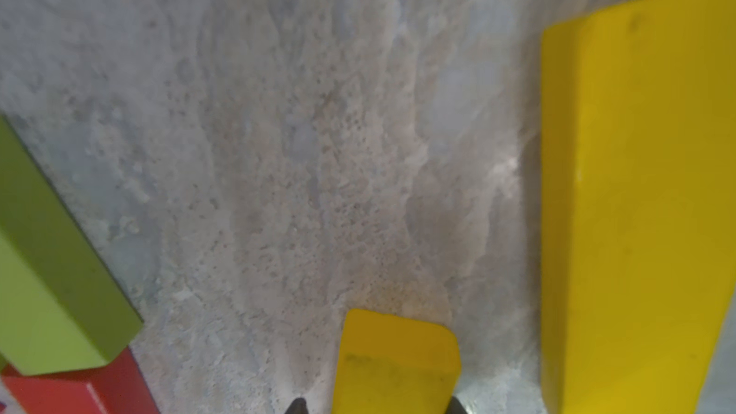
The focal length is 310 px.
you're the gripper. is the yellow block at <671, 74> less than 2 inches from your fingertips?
no
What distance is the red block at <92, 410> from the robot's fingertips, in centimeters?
approx. 8.7 centimeters
